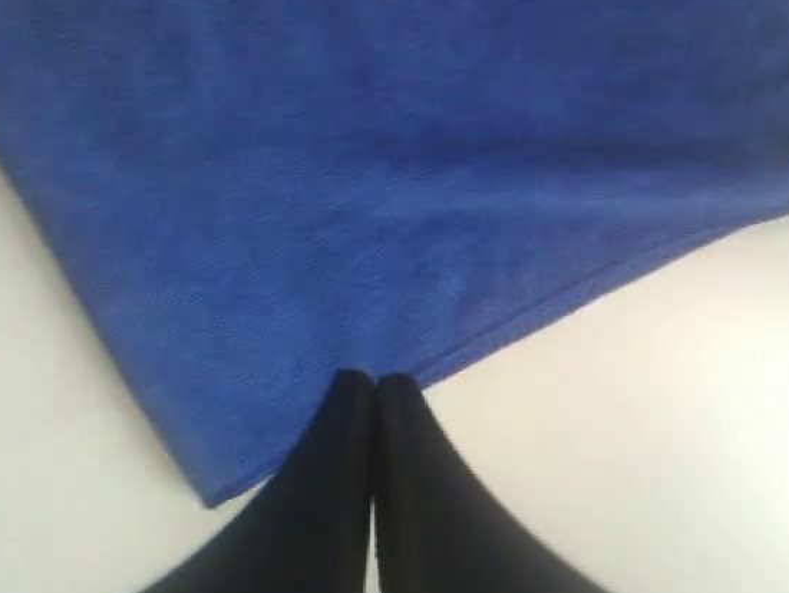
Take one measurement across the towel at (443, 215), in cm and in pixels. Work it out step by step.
Real size ≈ 28.5 cm
Edge pixels: (35, 215), (781, 215)
Size in the image = 781 − 35 = 746 px
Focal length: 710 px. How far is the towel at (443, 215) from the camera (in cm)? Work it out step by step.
Distance from the camera = focal length × real size ÷ size in the image = 710 × 28.5 ÷ 746 = 27.1 cm
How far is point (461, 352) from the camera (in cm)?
26.1
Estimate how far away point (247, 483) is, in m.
0.26
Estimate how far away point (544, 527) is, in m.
0.29
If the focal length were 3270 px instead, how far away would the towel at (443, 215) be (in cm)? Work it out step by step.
Distance from the camera = focal length × real size ÷ size in the image = 3270 × 28.5 ÷ 746 = 124.9 cm
